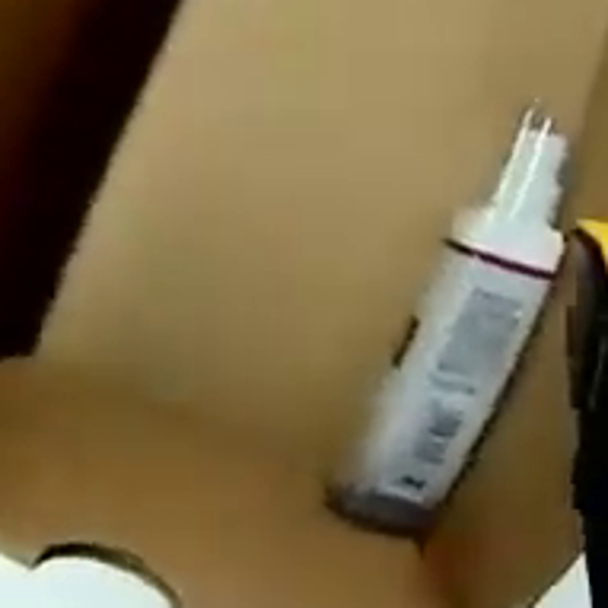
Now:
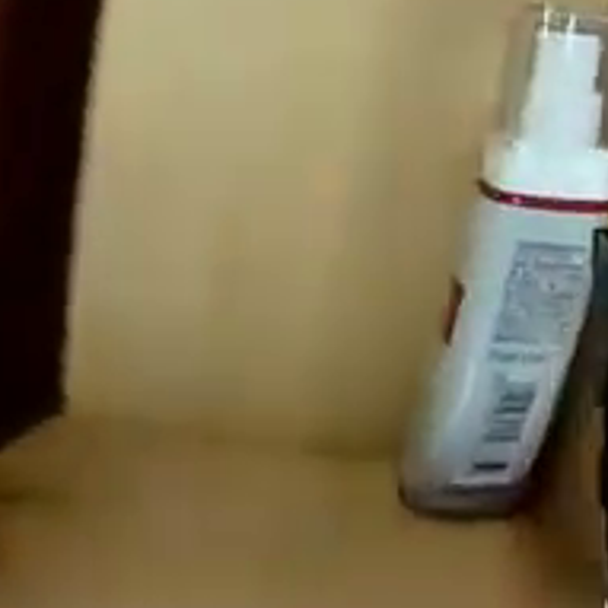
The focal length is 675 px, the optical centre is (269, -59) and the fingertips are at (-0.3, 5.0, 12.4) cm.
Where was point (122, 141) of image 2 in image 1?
[154, 153]
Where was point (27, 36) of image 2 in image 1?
[99, 46]
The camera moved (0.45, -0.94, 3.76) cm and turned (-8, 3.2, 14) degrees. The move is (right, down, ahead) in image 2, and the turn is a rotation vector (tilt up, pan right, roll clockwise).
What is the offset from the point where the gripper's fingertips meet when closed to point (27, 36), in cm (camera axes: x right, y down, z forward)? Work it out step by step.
In image 1: (99, 46)
Lens distortion: too large to triangulate
Depth by eye ≈ 14.9 cm
Right of the camera ≈ -5.6 cm
Down from the camera ≈ 2.2 cm
Offset = (right, down, depth) − fingertips = (-5.6, 2.2, 14.9) − (-0.3, 5.0, 12.4) = (-5.3, -2.8, 2.5) cm
Between the fingers? no
